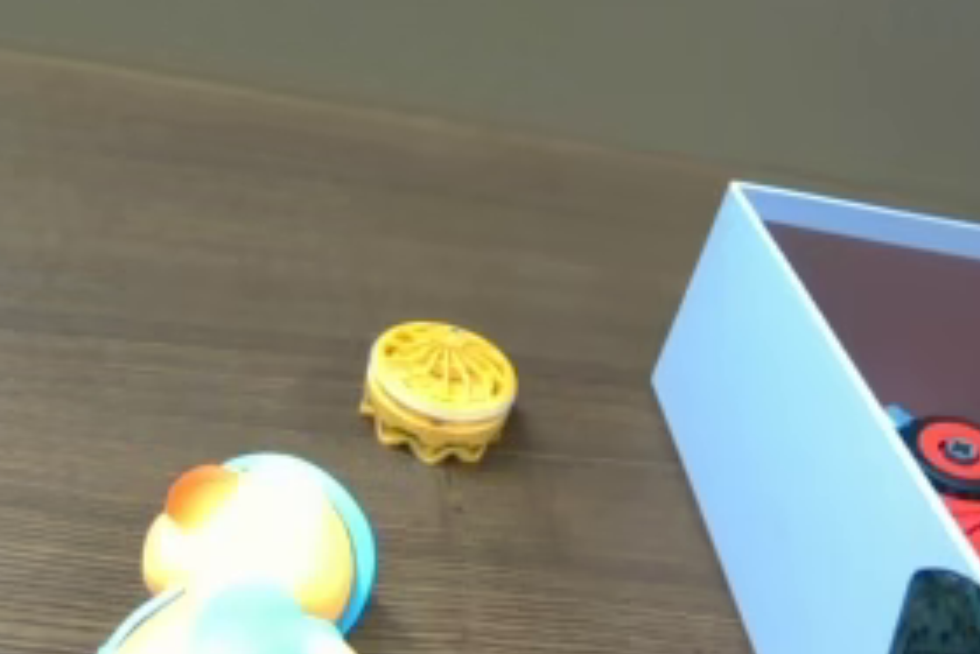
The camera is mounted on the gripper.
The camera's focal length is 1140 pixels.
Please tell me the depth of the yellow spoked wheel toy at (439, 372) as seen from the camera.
38.6 centimeters.
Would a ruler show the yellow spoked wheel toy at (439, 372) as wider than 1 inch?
Yes.
